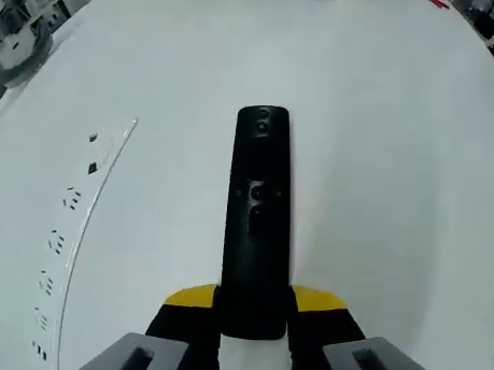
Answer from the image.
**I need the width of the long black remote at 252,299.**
It's about 3.5 centimetres across.

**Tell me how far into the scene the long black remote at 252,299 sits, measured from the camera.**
About 10.3 centimetres from the camera.

